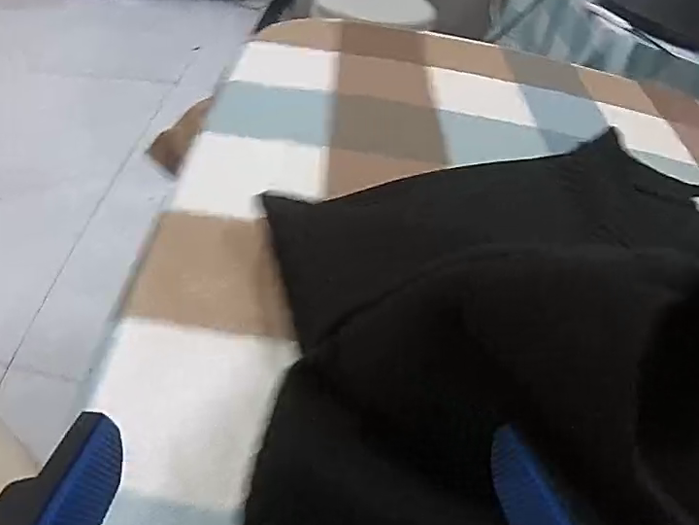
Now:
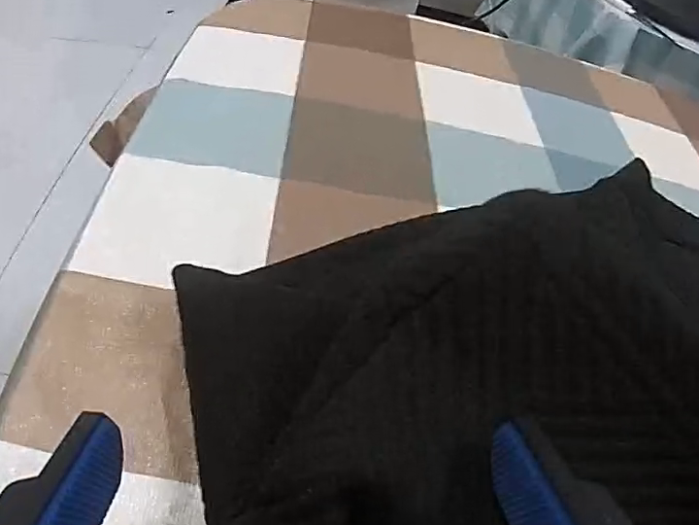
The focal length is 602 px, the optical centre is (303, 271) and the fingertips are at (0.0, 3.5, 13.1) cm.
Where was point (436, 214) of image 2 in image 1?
[446, 169]
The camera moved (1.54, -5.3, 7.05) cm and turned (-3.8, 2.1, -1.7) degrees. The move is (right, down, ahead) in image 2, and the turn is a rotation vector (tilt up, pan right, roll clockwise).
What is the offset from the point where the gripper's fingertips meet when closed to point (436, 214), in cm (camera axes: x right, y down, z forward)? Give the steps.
Match in image 1: (446, 169)
Lens distortion: small
Without the rotation = (446, 169) rotated by (3.8, -2.1, 1.7) degrees = (428, 132)
Shift in y = 132 - 214 = -82 px
Pixels from centre = 132 - 271 = -139 px
Depth = (focal length * move down - pixels from centre * move ahead) / shift = (602 * (-5.3) - (-139) * 7.05) / (-82) = (-3190.6 - (-979.95)) / (-82) = -2210.65 / (-82) = 27.0 cm
Right of the camera = (x - centre x) * depth / focal length = (436 - 303) * 27.0 / 602 = 6.0 cm
Down from the camera = (y - centre y) * depth / focal length = (214 - 271) * 27.0 / 602 = -2.6 cm
Offset = (right, down, depth) - fingertips = (6.0, -2.6, 27.0) - (0.0, 3.5, 13.1) = (6.0, -6.1, 13.9) cm
Between the fingers? no
